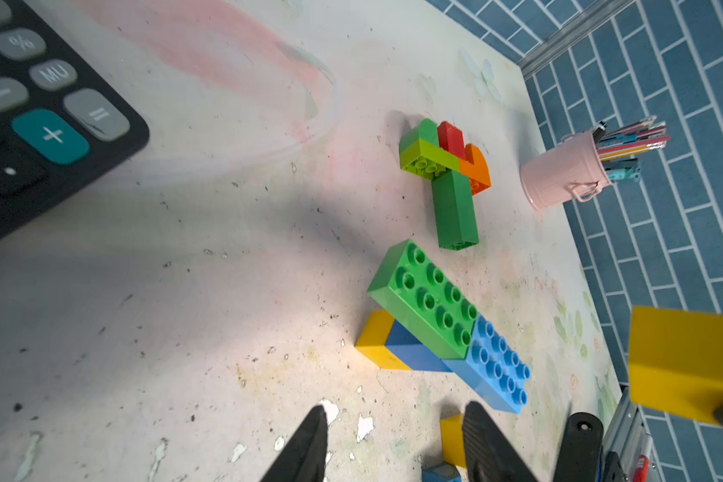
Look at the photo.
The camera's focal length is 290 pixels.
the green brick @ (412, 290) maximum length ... 68 mm
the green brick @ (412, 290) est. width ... 36 mm
